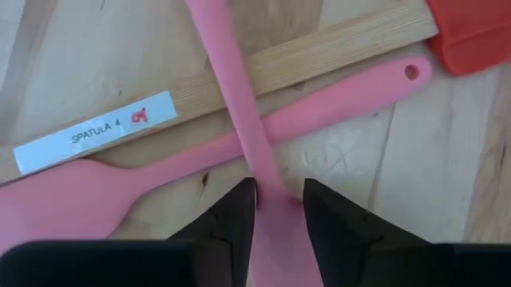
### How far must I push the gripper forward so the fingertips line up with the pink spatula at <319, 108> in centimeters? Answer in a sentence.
Along the tool axis, the pink spatula at <319, 108> sits beyond the tool tip by 1.8 cm.

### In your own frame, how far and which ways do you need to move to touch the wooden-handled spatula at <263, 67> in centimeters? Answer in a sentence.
The fingertips will meet the wooden-handled spatula at <263, 67> after a gripper-frame move of 0.7 cm left, 4.7 cm up and 2.4 cm forward.

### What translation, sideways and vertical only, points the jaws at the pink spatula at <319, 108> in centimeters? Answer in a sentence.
The alignment correction needed for the pink spatula at <319, 108> in the tool frame is 1.8 cm right and 3.1 cm up.

